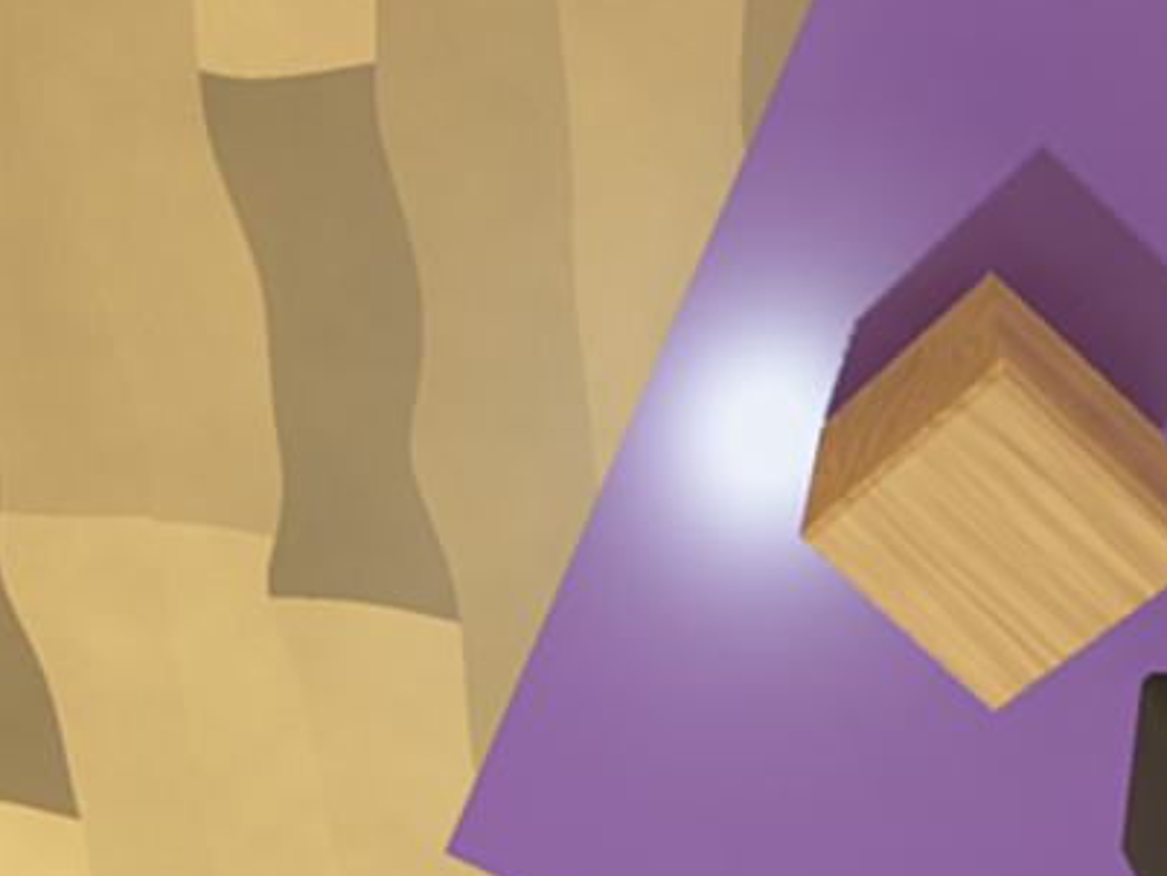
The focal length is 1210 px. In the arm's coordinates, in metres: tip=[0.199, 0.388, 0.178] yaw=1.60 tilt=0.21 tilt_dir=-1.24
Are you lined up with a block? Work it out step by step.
Block: at (999, 496)
Going straight down, the gripper lands at: (741, 246)
Offset right in the image ≈ 0.043 m
Offset up in the image ≈ -0.021 m
Image right, in the arm's axes = (cos(yaw), sin(yaw)) = (cos(1.60), sin(1.60)) = (-0.029, 1.000)
Image up, in the arm's axes = (-sin(yaw), cos(yaw)) = (-1.000, -0.029)
Move = offset right * image right + offset up * image up = 0.043 * (-0.029, 1.000) + (-0.021) * (-1.000, -0.029) = (0.020, 0.044) m
Goal = tip + move = (0.199, 0.388) + (0.020, 0.044) = (0.219, 0.432) m
Length of the move = sqrt(0.020^2 + 0.044^2) = 0.048 m
Lined up (within 0.02 m)? 0.048 >= 0.02, so no
